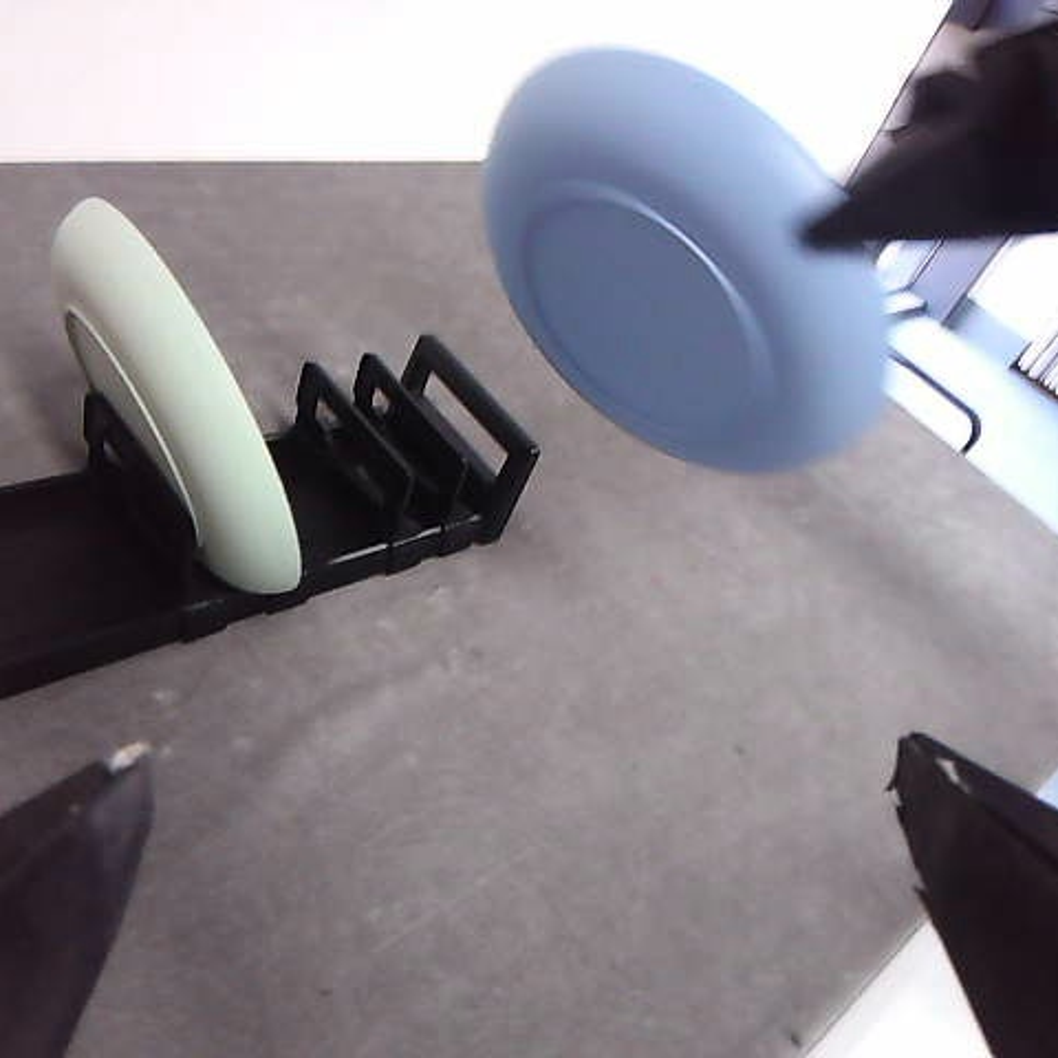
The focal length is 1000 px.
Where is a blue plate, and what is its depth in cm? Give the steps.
Location: (649, 199)
Edge pixels: (515, 95), (855, 435)
Size in the image = sqrt((855 - 515)^2 + (435 - 95)^2) = 481 px
True size: about 18.7 cm
Distance from the camera = focal length * true size / size in the image = 1000 * 18.7 / 481 = 38.9 cm
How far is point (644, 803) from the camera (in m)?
0.540
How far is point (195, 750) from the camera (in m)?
0.468
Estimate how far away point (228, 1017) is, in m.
0.390
